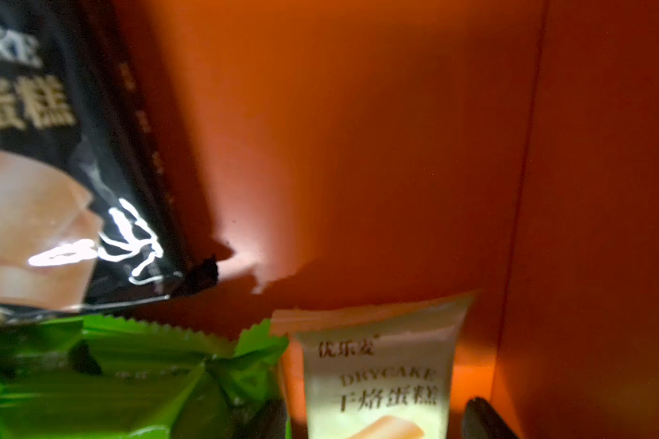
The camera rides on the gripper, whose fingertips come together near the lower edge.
Prompt: Operator question: how far should I jog the arm left/right and up/down to center on the pale yellow cookie packet?
Response: 0.1 centimeters to the right / 1.2 centimeters up.

